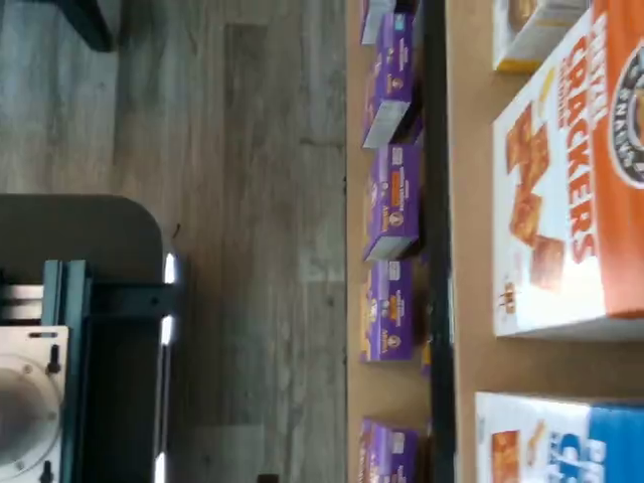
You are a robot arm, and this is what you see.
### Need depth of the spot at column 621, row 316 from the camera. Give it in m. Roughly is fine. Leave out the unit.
0.24

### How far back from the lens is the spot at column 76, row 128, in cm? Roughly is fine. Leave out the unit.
110

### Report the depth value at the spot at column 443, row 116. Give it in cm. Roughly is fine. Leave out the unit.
41

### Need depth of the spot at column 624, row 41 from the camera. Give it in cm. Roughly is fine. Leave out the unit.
24

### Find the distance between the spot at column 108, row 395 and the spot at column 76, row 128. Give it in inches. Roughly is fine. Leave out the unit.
23

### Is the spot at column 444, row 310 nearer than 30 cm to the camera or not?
No.

